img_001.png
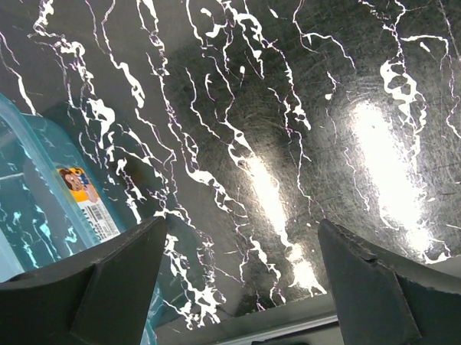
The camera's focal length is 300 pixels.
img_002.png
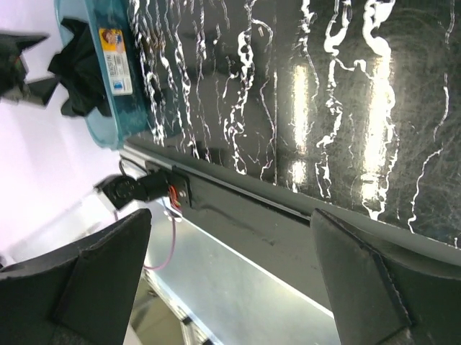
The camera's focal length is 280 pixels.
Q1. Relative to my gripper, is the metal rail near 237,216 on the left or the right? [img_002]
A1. right

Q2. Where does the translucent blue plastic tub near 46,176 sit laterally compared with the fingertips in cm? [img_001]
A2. left 19.0 cm

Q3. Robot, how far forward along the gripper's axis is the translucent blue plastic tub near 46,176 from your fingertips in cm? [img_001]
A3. 10.7 cm

